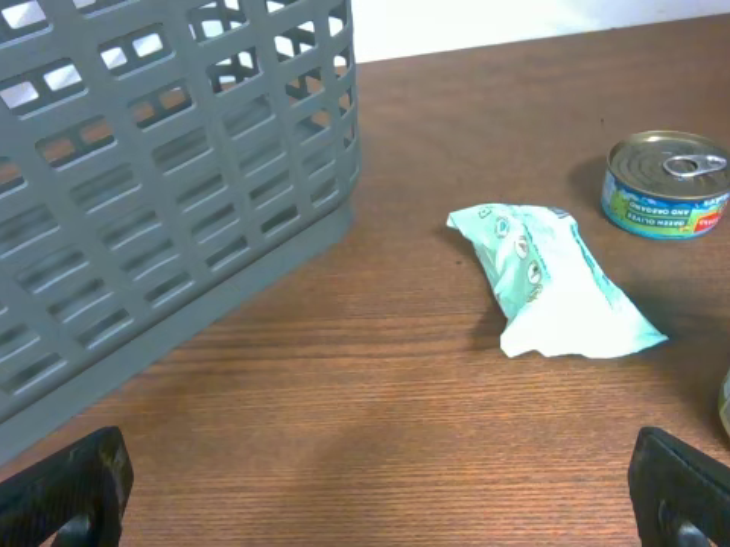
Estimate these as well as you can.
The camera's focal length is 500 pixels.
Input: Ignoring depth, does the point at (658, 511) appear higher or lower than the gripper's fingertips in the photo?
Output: Lower
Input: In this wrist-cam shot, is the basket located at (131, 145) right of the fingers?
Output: No
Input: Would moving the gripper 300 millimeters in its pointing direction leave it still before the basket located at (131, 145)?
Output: No
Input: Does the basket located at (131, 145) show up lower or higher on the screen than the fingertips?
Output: Higher
